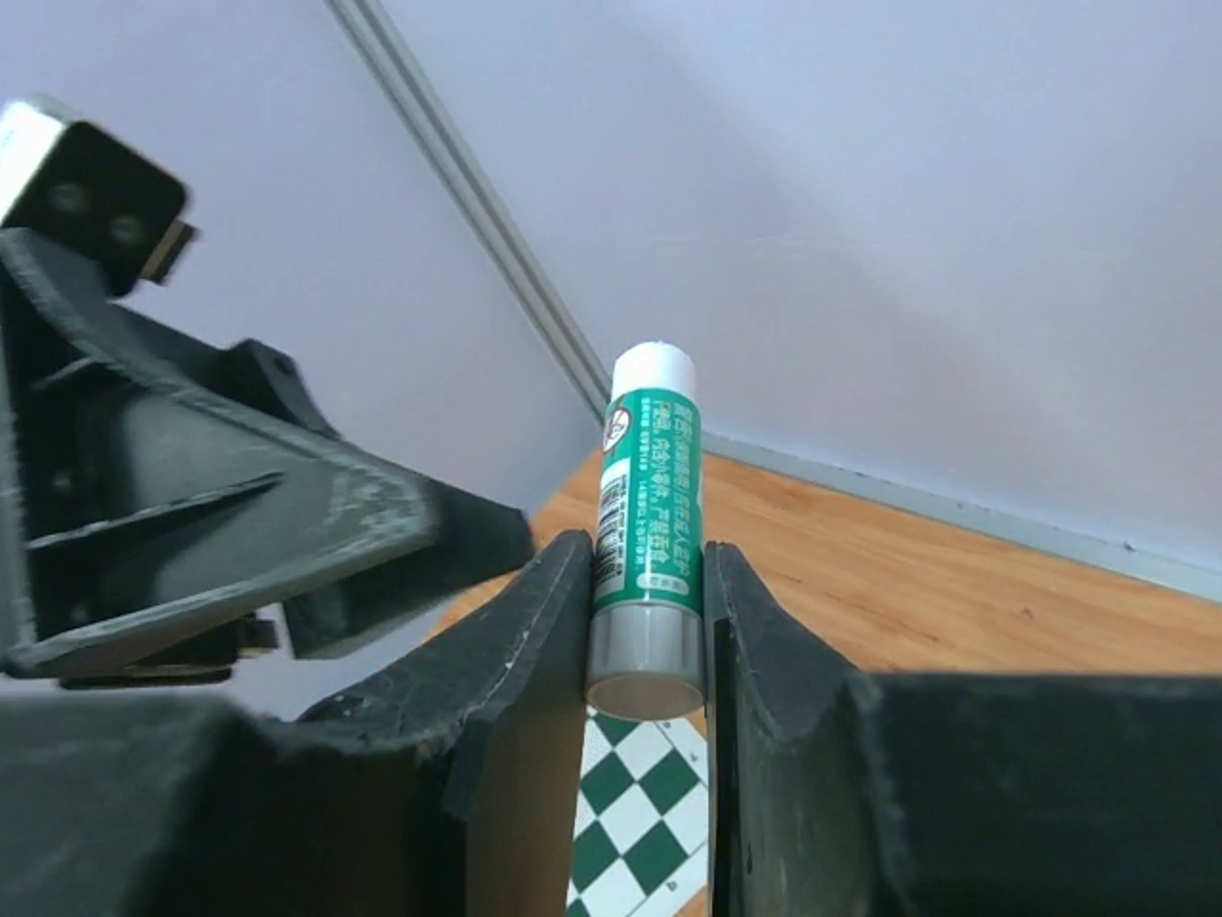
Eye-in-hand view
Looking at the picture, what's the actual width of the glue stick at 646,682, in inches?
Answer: That'd be about 0.7 in.
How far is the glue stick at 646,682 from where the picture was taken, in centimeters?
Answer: The depth is 12.4 cm.
